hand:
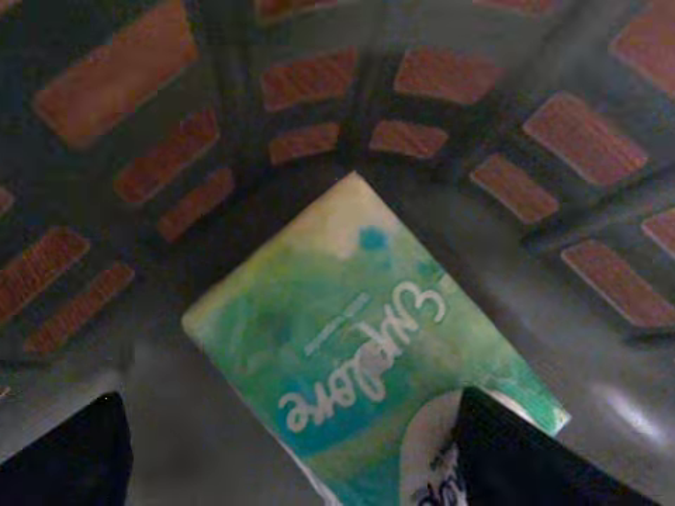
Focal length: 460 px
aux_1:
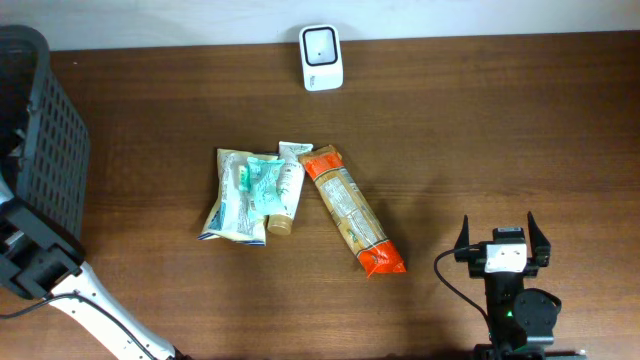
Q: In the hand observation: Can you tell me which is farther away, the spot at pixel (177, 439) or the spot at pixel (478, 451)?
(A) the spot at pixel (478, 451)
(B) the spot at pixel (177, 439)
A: B
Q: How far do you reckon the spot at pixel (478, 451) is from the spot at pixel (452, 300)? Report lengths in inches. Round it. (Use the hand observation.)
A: 1 inch.
